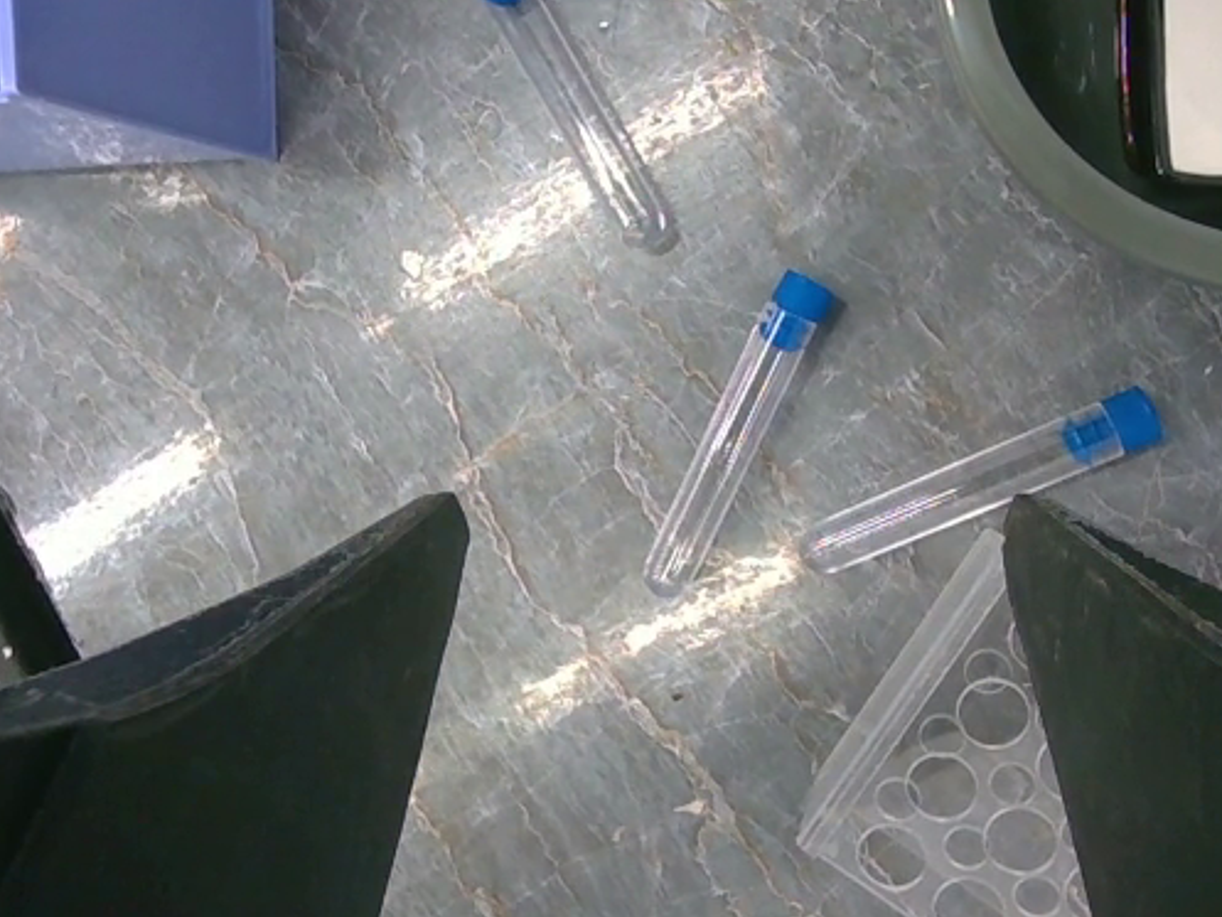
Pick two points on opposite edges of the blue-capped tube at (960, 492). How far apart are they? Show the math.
Physical span ≈ 8.6 cm
Edges: (806, 558), (1154, 411)
Span in the image = √((1154 − 806)² + (558 − 411)²) = 378 px
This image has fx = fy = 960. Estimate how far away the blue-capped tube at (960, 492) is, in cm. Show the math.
Depth = focal length × physical span / span in the image = 960 × 8.6 / 378 = 21.8 cm
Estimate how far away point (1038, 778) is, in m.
0.20
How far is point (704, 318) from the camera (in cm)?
23.6
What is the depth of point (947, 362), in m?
0.23
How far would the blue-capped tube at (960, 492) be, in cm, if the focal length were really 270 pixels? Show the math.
Depth = focal length × physical span / span in the image = 270 × 8.6 / 378 = 6.1 cm
